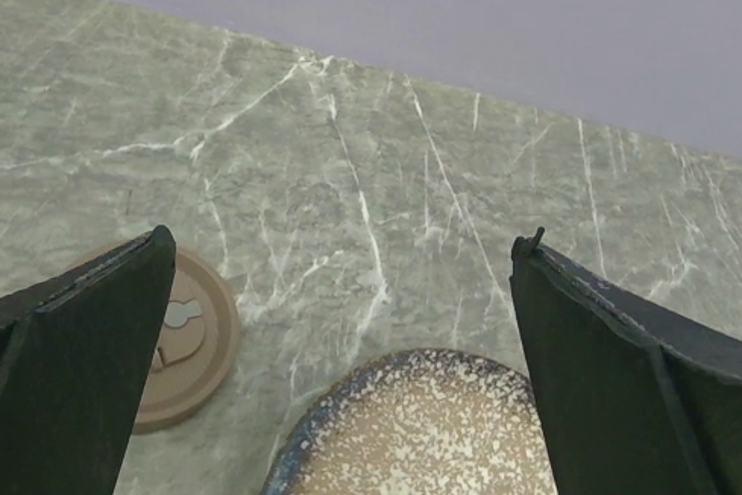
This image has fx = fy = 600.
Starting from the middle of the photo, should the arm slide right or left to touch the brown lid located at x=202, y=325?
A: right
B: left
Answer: B
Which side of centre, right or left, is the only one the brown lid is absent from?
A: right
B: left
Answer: A
